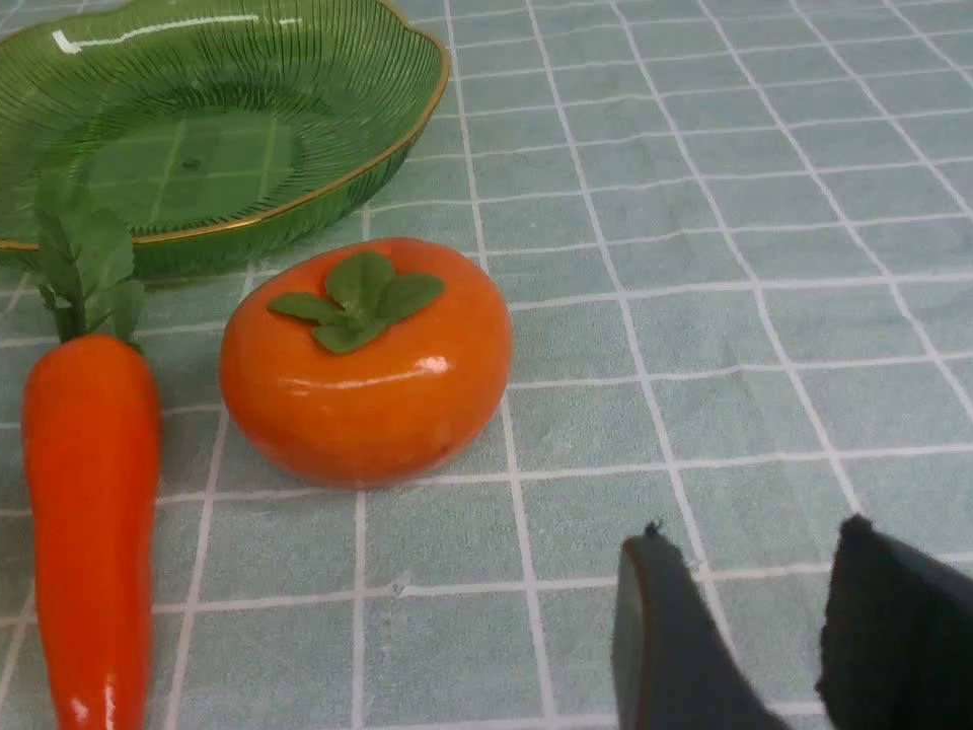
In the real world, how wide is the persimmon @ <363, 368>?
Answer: 0.087 m
